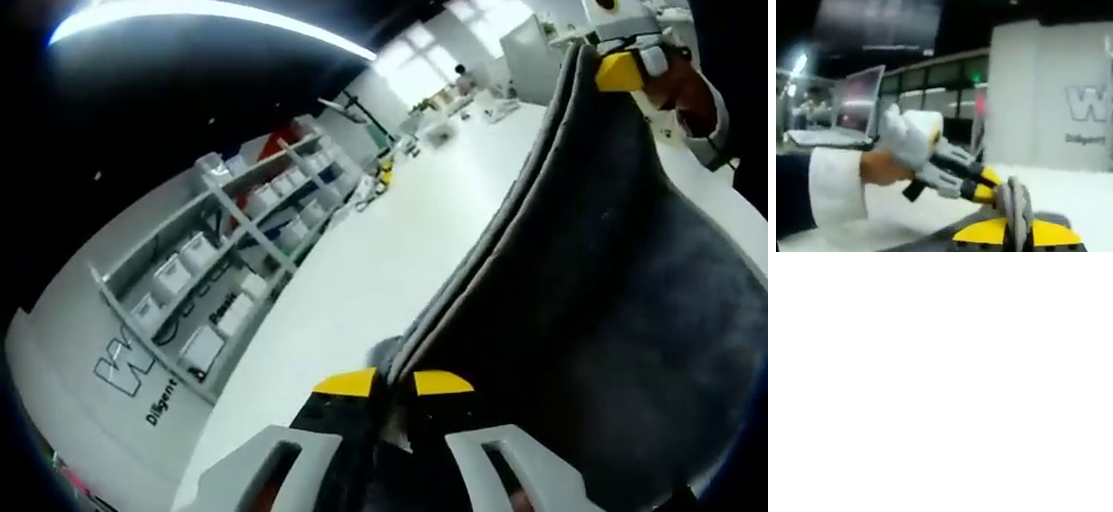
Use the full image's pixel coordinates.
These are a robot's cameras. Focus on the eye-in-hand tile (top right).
Tell me how far into the scene the point at [847, 124] sits, measured from the camera. Measure in feet.
2.6

Tell me how far into the scene the point at [869, 38] sits, measured from the camera. Measure in feet.
2.4

Tell me how far into the scene the point at [1012, 16] sits, measured from the camera. Measure in feet.
9.6

Tell me how far into the scene the point at [1075, 26] sits, measured from the camera. Measure in feet.
8.0

Tell me how far into the scene the point at [910, 215] sits, measured from the camera. Measure in feet.
1.4

Tell me how far into the scene the point at [1009, 60] sits, measured from the camera. Measure in feet.
9.3

From the point at [1012, 16], how far is the point at [1075, 26]? Measure in feet.
3.1

What distance separates the point at [869, 38] from the point at [1009, 60]? Measure in feet.
8.1

